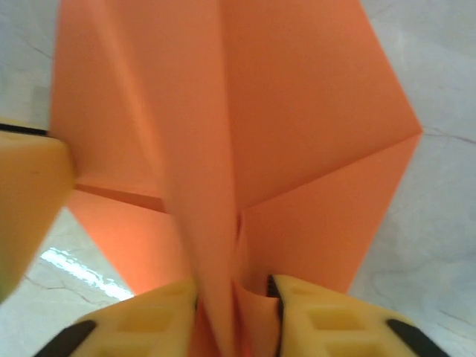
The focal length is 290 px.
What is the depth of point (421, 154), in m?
0.075
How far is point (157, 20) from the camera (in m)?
0.080
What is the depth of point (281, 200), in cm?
8.4
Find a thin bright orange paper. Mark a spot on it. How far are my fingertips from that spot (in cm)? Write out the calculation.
Where the fingertips would meet: at (239, 289), depth ≈ 9.3 cm
Thin bright orange paper: at (260, 115), depth ≈ 7.9 cm
Forward = object depth - fingertip depth = 7.9 - 9.3 = -1.4 cm
Right of the fingertips ≈ 0.6 cm
Down from the fingertips ≈ -5.2 cm
Straight-line distance = √(forward² + right² + down²) = √((-1.4)² + 0.6² + (-5.2)²) = 5.4 cm
